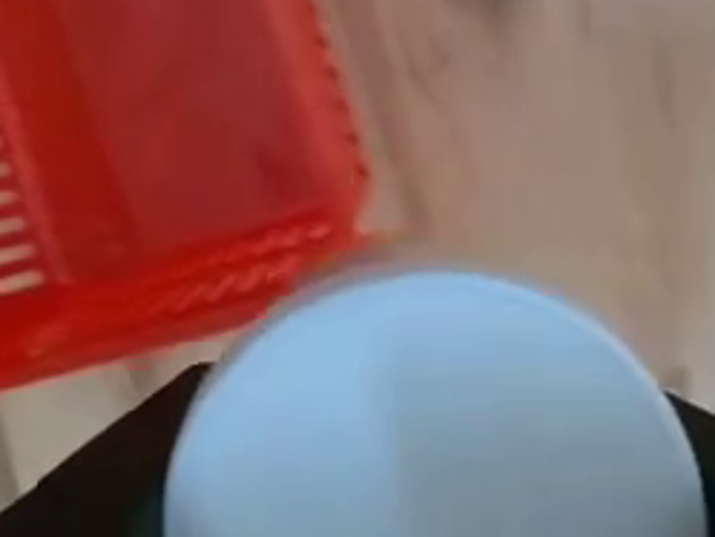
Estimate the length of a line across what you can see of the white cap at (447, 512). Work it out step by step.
True size ≈ 4.3 cm
Edge pixels: (165, 512), (702, 512)
Size in pixels = 702 - 165 = 537 px
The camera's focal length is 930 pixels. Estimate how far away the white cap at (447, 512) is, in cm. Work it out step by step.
Distance from the camera = focal length * true size / size in pixels = 930 * 4.3 / 537 = 7.4 cm
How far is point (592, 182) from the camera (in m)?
0.192
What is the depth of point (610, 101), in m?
0.189
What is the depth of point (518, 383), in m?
0.073
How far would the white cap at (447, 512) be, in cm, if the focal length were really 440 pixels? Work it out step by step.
Distance from the camera = focal length * true size / size in pixels = 440 * 4.3 / 537 = 3.5 cm
